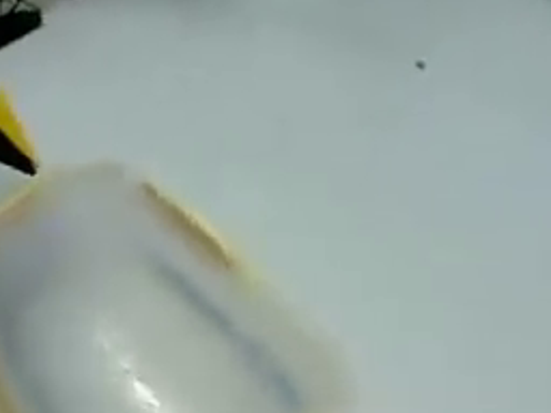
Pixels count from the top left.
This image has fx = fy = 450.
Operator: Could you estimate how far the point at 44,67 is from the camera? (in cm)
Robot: 44.3 centimetres
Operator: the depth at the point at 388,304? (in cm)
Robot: 24.5 centimetres
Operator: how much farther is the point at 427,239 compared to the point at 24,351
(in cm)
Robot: 5.8 centimetres
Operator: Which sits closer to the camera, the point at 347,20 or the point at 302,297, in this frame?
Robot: the point at 302,297
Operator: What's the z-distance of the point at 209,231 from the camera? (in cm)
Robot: 27.9 centimetres
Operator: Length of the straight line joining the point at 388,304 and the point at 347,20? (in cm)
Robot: 37.0 centimetres
